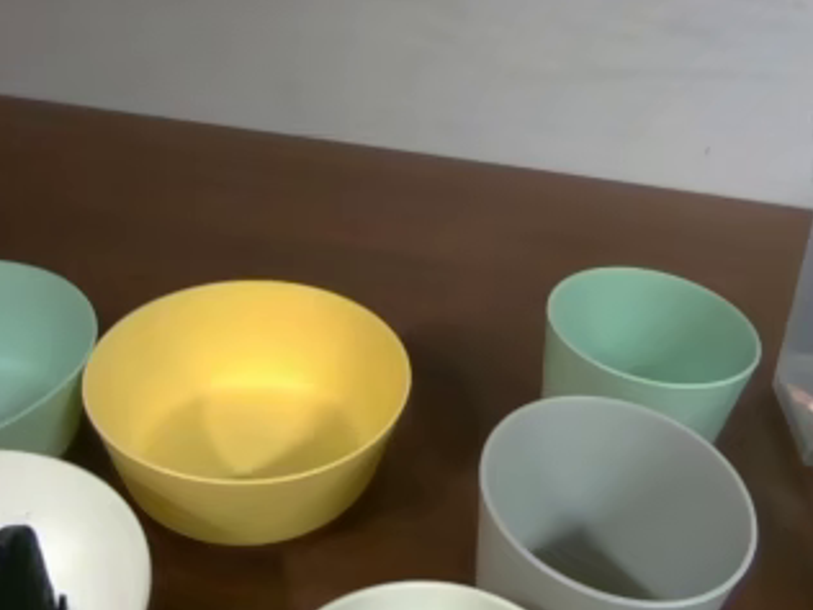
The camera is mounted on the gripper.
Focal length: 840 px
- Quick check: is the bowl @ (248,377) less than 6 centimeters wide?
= No.
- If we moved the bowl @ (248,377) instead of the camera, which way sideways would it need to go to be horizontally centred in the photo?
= right
